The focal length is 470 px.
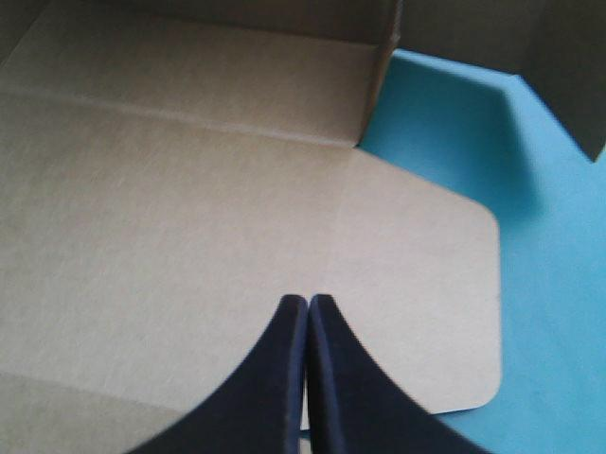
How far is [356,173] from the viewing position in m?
0.310

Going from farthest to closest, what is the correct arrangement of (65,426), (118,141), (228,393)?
1. (118,141)
2. (65,426)
3. (228,393)

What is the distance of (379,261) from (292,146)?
10.0cm

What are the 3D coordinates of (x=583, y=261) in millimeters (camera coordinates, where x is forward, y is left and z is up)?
(279, -166, -33)

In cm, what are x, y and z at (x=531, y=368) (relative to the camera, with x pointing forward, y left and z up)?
(24.9, -12.1, -8.6)

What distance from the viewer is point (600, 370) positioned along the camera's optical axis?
24.9cm

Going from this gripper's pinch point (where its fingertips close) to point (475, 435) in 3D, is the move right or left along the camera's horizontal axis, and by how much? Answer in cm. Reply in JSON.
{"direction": "right", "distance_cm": 8.5}

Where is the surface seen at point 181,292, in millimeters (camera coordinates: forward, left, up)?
(272, 70, -51)

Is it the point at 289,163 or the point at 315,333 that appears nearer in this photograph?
the point at 315,333

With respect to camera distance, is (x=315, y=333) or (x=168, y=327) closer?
(x=315, y=333)

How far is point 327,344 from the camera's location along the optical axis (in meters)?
0.092

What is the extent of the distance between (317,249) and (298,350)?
19.5cm

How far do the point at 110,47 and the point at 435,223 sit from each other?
0.280m

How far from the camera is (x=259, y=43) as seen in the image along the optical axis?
371mm

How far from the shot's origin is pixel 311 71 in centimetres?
35.7

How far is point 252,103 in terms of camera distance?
341 mm

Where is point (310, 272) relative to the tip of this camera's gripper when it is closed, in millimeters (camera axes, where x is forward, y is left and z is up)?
(156, -3, -8)

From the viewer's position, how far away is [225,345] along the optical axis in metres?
0.257

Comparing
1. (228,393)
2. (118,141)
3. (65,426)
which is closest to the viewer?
(228,393)

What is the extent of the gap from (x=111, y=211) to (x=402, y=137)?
0.199 metres

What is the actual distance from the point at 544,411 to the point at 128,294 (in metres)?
0.231

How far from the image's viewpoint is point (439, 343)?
25.8cm

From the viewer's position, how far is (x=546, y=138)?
1.065 feet

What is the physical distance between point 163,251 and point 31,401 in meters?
0.101

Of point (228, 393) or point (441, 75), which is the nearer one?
point (228, 393)

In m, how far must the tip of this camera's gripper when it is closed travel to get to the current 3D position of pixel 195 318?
0.158

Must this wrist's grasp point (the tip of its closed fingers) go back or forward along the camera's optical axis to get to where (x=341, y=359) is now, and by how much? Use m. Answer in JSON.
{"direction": "back", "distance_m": 0.036}
